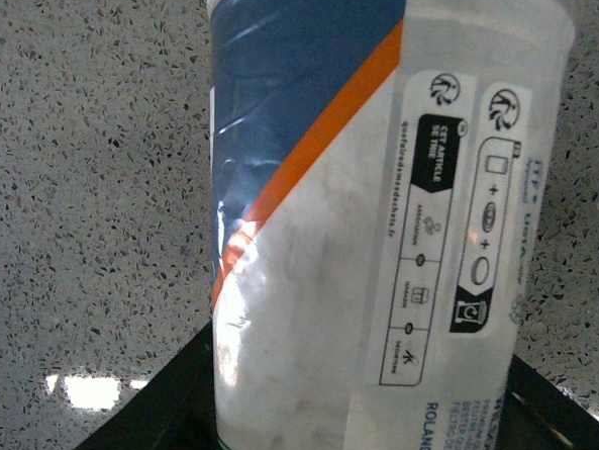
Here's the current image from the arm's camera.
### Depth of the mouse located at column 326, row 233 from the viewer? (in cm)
not in view

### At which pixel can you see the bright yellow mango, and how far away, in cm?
no bright yellow mango in view

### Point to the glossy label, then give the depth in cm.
column 308, row 139, 6.2 cm

